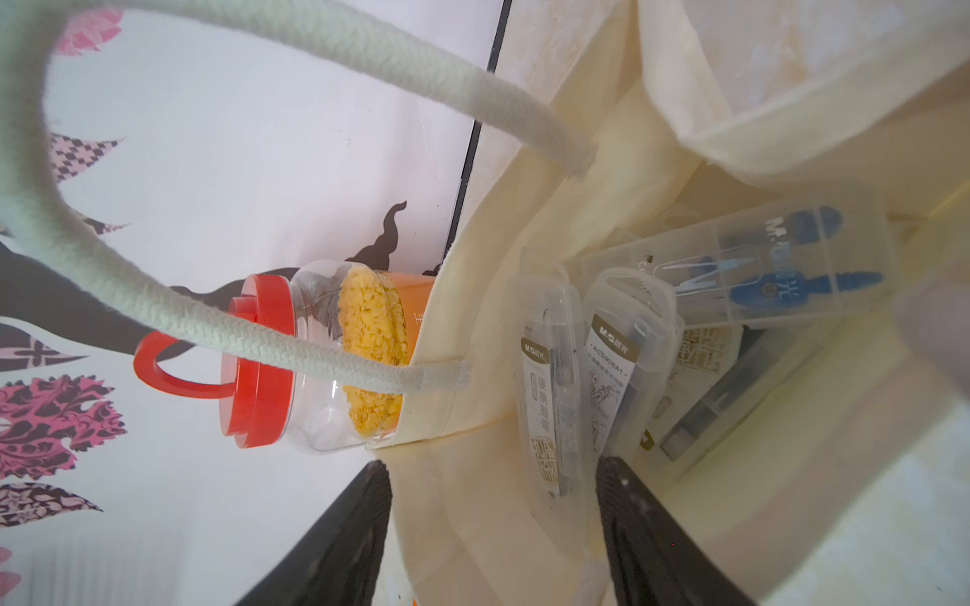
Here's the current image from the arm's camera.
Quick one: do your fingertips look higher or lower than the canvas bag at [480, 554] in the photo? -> higher
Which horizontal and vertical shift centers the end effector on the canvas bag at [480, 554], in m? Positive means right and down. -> [-0.004, +0.086]
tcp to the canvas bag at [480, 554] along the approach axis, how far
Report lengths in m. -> 0.027
